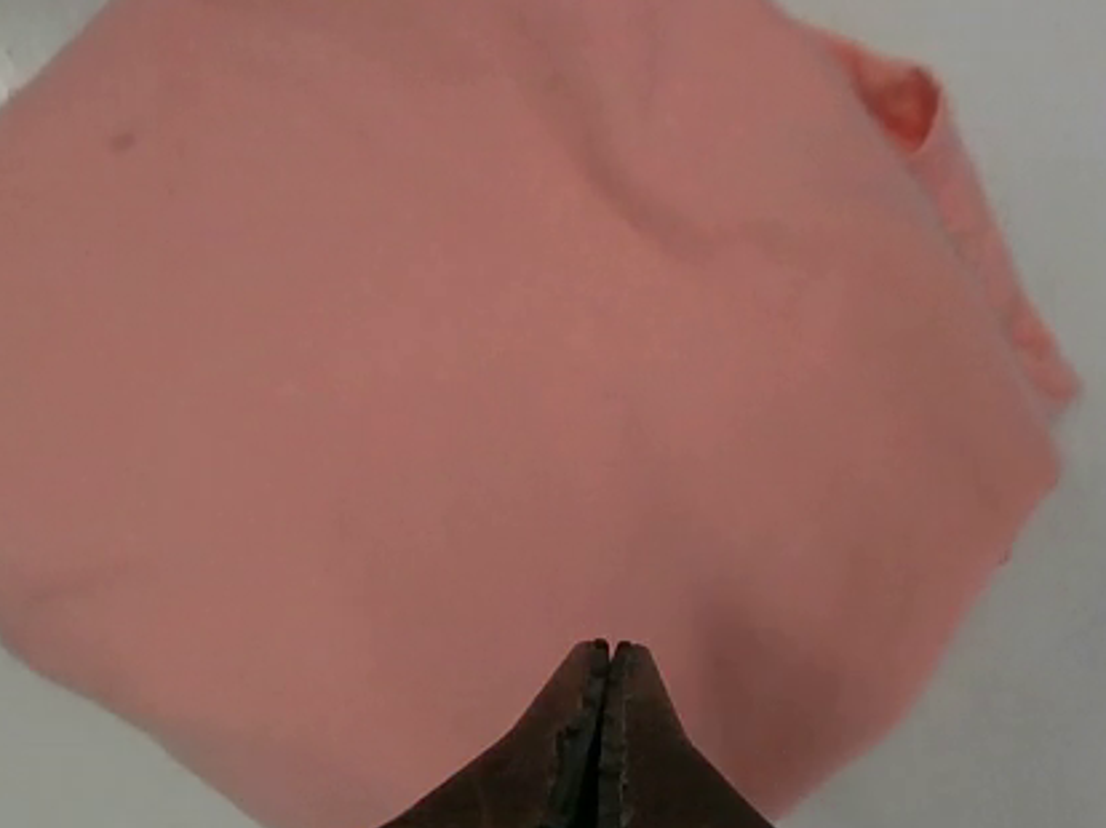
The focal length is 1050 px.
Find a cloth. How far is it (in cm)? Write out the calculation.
Location: (447, 295)
Edges: (44, 75), (928, 674)
Span in the image = sqrt((928 - 44)^2 + (674 - 75)^2) = 1068 px
Real span: about 24.6 cm
Distance = focal length * real span / span in the image = 1050 * 24.6 / 1068 = 24.2 cm
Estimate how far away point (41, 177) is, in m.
0.216
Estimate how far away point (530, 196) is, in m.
0.225
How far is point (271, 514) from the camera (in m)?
0.233
